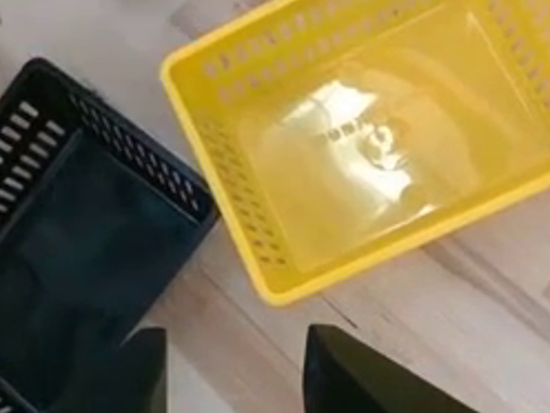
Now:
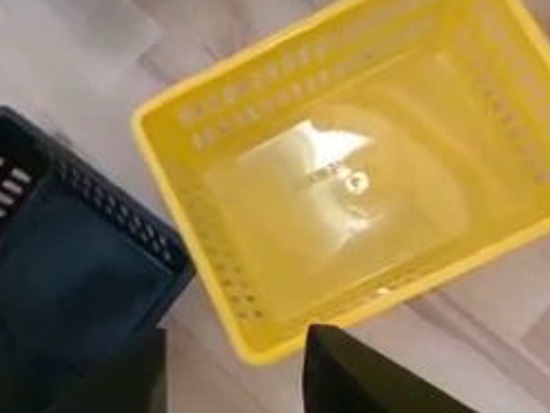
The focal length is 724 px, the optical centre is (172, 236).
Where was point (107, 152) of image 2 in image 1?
[138, 106]
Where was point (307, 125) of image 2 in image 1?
[332, 79]
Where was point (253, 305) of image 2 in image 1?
[277, 252]
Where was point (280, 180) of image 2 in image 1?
[306, 133]
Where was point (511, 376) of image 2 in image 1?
[531, 327]
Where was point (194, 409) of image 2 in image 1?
[217, 355]
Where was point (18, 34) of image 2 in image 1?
out of view
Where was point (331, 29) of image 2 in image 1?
out of view
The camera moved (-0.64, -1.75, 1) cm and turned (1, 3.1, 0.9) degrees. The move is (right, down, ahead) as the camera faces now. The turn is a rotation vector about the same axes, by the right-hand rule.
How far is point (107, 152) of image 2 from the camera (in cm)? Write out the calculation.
Same point in image 1: (138, 106)
Lens distortion: small
Corrected for the turn = (138, 106) rotated by (-1, -3.1, -0.9) degrees = (97, 119)
Disparity in y = 119 - 152 = -33 px
Pixels from centre = 119 - 236 = -117 px
Depth = (focal length × move down - pixels from centre × move ahead) / disparity = (724 × (-1.75) - (-117) × 1) / (-33) = (-1267 - (-117)) / (-33) = -1150 / (-33) = 34.8 cm
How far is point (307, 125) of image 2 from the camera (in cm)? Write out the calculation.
Same point in image 1: (332, 79)
Lens distortion: small
Corrected for the turn = (332, 79) rotated by (-1, -3.1, -0.9) degrees = (289, 92)
Disparity in y = 92 - 125 = -33 px
Pixels from centre = 92 - 236 = -144 px
Depth = (focal length × move down - pixels from centre × move ahead) / disparity = (724 × (-1.75) - (-144) × 1) / (-33) = (-1267 - (-144)) / (-33) = -1123 / (-33) = 34.0 cm
